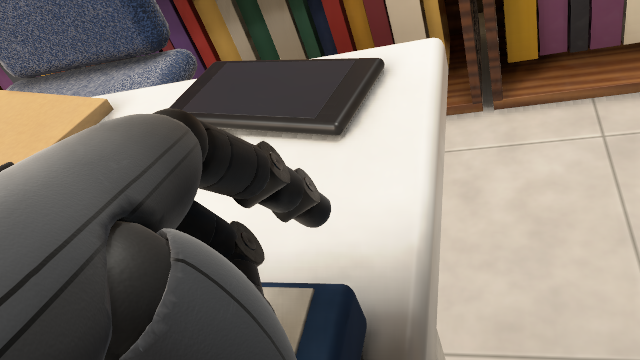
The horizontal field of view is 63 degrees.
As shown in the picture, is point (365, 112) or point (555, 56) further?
point (555, 56)

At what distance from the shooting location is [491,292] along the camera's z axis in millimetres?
1101

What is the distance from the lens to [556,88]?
1467 millimetres

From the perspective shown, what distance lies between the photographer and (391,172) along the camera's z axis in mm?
286

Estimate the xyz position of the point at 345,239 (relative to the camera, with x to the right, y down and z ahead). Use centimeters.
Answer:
(1.3, 3.0, 26.0)

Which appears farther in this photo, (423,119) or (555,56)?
(555,56)

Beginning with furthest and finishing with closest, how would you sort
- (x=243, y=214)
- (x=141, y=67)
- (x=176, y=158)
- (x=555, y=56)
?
1. (x=555, y=56)
2. (x=141, y=67)
3. (x=243, y=214)
4. (x=176, y=158)

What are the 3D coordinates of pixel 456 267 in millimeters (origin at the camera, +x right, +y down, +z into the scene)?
(309, 198, 1174)

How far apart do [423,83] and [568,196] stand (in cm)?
103.0

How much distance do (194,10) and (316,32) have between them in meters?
0.398

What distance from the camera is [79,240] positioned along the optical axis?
7.5cm

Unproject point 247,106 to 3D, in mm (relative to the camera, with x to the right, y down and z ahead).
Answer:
(-51, -52, 366)

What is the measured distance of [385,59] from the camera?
0.377 metres

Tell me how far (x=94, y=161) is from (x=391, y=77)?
28.8 centimetres

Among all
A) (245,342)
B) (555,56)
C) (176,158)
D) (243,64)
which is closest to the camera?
(245,342)

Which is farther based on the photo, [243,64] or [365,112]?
[243,64]

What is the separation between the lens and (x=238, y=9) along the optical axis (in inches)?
64.12

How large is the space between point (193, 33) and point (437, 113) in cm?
153.3

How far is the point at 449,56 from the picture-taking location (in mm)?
1755

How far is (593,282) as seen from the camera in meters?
1.049

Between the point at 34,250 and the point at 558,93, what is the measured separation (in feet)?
5.169

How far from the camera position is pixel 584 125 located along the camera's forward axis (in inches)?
54.23

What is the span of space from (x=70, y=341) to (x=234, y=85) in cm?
34.4
